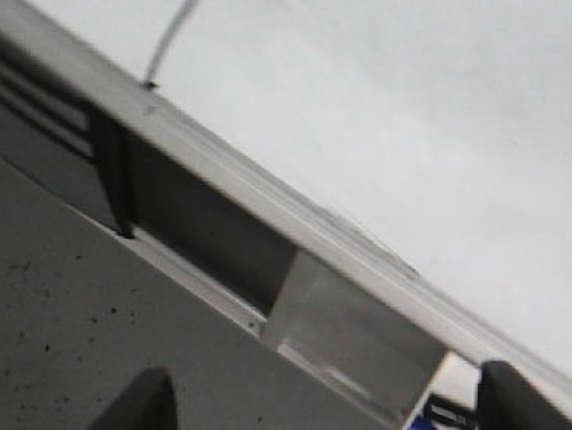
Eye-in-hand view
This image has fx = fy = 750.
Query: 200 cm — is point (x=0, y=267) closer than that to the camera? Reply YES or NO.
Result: YES
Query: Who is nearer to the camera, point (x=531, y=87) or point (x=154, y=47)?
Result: Point (x=531, y=87)
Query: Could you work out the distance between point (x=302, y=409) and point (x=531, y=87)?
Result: Around 93.1 cm
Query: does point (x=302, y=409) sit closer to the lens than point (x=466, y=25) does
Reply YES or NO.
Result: NO
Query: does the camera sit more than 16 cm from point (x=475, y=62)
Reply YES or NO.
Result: YES
